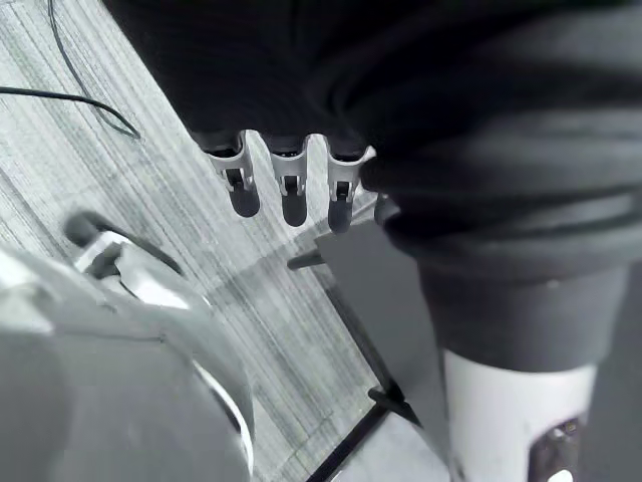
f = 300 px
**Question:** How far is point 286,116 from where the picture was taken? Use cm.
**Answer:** 7.9

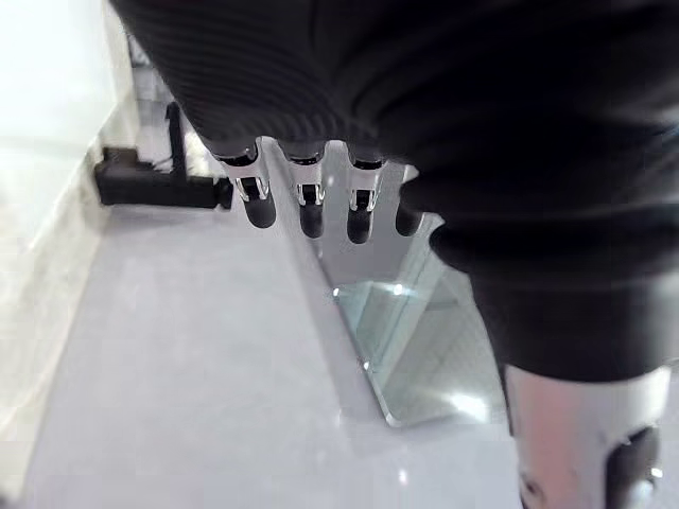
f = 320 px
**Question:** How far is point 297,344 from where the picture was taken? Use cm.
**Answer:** 37.9

